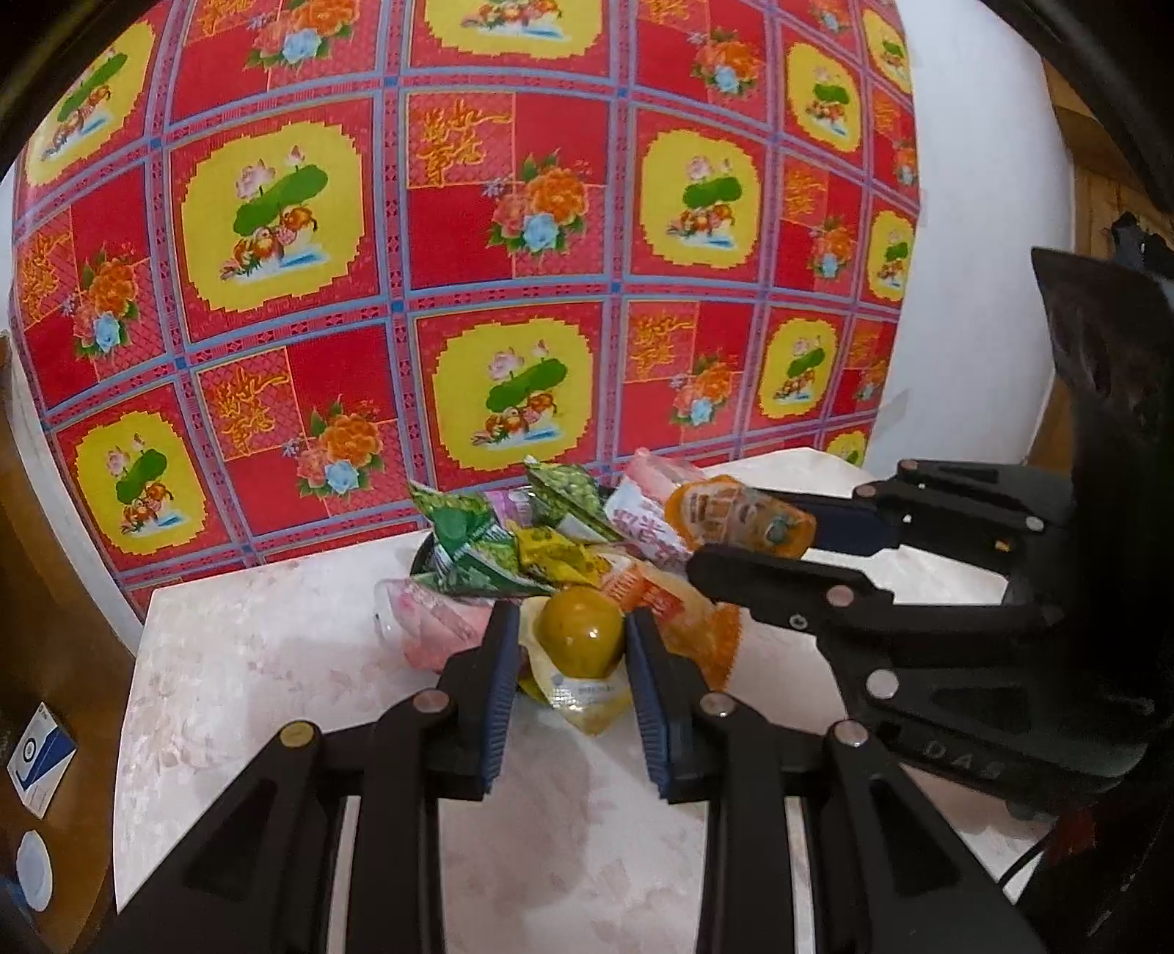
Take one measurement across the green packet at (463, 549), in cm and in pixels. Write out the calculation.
Actual size ≈ 3.6 cm
Opposite edges: (435, 571), (499, 523)
Size in the image = √((499 - 435)² + (571 - 523)²) = 80 px
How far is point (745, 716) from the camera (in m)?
0.072
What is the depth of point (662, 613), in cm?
19.1
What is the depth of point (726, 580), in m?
0.122
